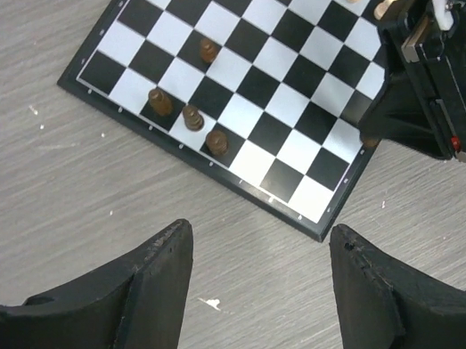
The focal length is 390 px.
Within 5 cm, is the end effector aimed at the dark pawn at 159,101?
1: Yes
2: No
2
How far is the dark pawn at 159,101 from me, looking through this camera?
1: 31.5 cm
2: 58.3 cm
1
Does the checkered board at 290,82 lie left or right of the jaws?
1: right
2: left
1
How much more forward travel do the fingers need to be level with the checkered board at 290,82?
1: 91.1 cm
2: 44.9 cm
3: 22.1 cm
3
